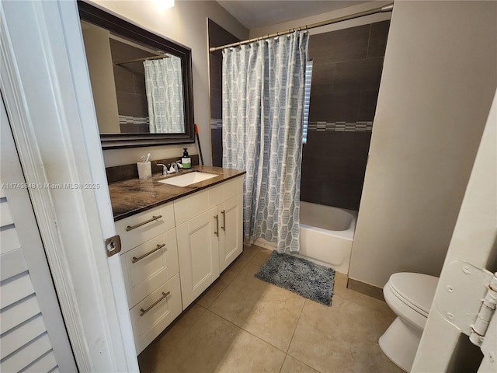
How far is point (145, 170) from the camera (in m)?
1.46
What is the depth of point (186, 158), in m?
1.76
